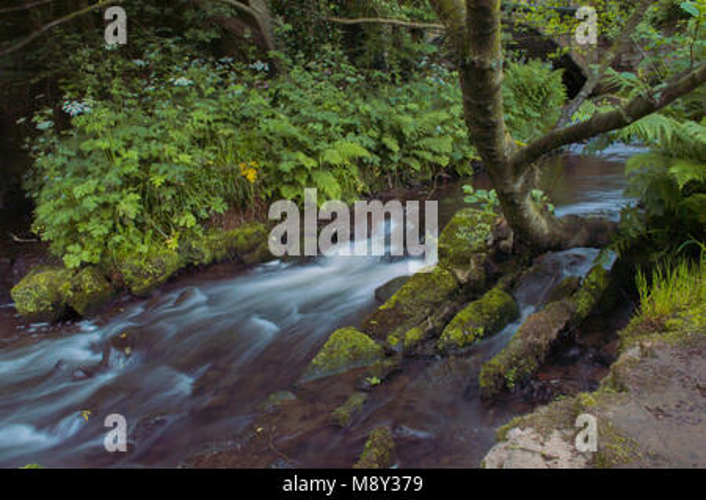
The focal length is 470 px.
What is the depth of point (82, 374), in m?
4.648
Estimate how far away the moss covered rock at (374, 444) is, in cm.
297.9
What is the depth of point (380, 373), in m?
3.850
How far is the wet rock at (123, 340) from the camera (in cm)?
505.9
